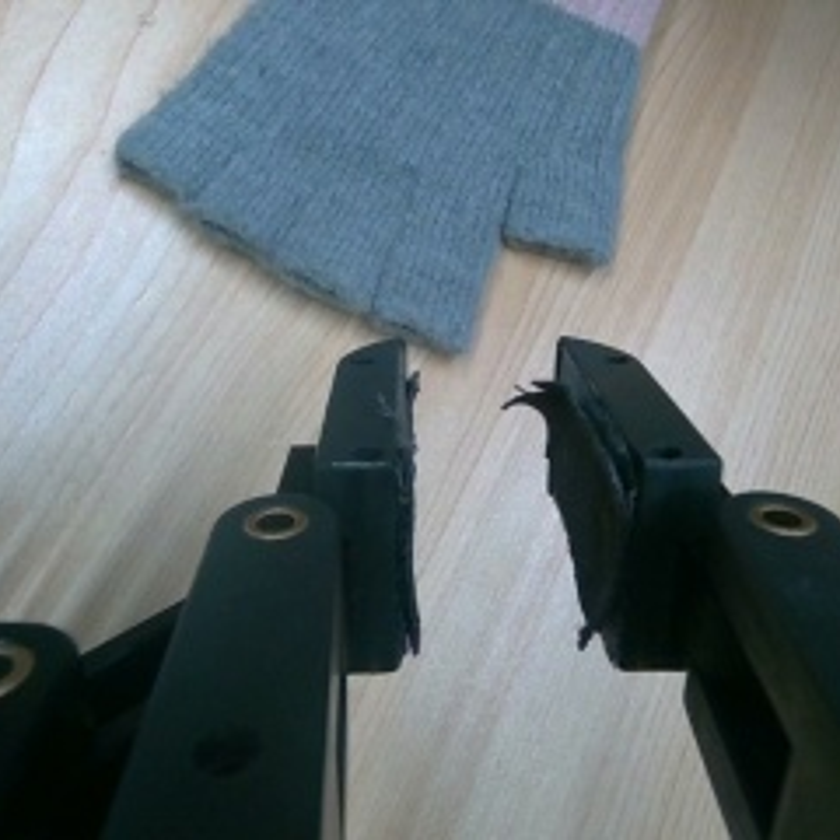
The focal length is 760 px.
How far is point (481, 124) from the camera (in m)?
0.203
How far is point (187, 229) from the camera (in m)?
0.176
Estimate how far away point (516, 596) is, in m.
0.167
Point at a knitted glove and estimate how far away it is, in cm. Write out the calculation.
Location: (383, 131)
Edges: (138, 175), (621, 175)
Span in pixels = 621 − 138 = 483 px
Physical span ≈ 12.5 cm
Distance from the camera = focal length × physical span ÷ span in pixels = 760 × 12.5 ÷ 483 = 19.7 cm
